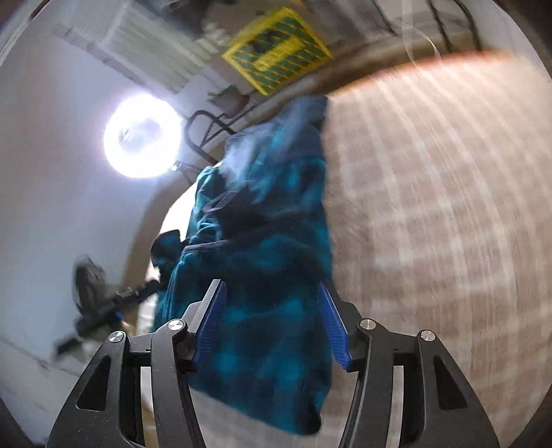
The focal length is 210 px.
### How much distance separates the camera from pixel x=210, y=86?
approx. 87.6 cm

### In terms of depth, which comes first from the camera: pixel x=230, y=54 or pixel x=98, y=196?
pixel x=230, y=54

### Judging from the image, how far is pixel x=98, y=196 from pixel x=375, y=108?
approx. 280.5 cm

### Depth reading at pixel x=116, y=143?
approx. 53.6 cm

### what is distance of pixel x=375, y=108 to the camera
approx. 25.5 cm

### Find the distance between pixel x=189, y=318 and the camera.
approx. 8.4 cm

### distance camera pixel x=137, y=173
approx. 63.3 cm

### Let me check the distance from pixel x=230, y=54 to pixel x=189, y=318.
approx. 95.2 cm

